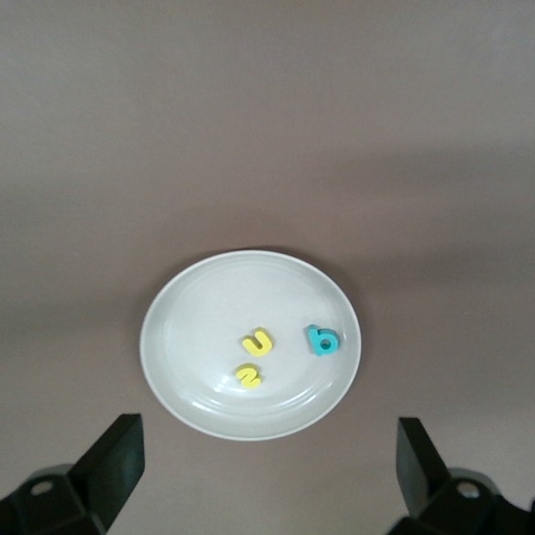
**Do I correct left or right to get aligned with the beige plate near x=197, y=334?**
From what I can see, left.

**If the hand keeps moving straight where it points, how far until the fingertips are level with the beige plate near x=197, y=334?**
The beige plate near x=197, y=334 is 23.7 centimeters ahead.

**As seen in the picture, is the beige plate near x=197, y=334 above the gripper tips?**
Yes.

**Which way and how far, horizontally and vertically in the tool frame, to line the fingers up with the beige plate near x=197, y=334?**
Move 8.4 centimeters to the left and 2.9 centimeters down.

